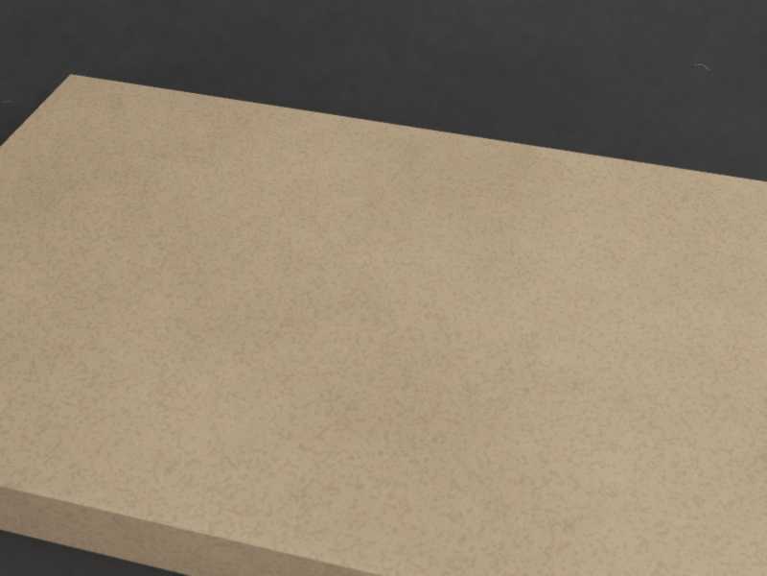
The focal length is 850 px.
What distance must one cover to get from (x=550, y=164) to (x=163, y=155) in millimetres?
108

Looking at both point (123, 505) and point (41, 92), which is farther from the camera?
point (41, 92)

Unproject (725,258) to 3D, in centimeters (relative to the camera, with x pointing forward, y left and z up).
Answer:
(21.2, -8.5, 0.7)

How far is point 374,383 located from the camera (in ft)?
0.592

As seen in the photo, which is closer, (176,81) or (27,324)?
(27,324)

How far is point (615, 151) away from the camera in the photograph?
0.278 m

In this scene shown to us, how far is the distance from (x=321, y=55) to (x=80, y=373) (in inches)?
6.99

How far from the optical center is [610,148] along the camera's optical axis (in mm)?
279

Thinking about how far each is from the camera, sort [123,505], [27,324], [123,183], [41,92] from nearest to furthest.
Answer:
1. [123,505]
2. [27,324]
3. [123,183]
4. [41,92]

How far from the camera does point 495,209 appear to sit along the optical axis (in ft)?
0.732

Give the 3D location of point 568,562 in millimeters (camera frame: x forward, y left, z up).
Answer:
(152, -33, -49)

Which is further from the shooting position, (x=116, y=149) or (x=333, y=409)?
(x=116, y=149)

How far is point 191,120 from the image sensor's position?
9.80 inches

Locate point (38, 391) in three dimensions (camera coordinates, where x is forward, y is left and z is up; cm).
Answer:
(17.7, 7.1, -2.1)

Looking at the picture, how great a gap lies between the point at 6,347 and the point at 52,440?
0.029 metres

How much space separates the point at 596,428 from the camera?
174 millimetres

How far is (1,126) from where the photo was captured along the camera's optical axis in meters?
0.279

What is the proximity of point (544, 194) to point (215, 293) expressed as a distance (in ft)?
0.300

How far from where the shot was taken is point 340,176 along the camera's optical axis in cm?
23.2

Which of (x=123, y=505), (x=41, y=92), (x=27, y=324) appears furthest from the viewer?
(x=41, y=92)

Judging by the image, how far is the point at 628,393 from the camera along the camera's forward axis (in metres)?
0.180

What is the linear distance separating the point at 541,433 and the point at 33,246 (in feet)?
0.424

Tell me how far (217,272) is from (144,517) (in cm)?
6.6
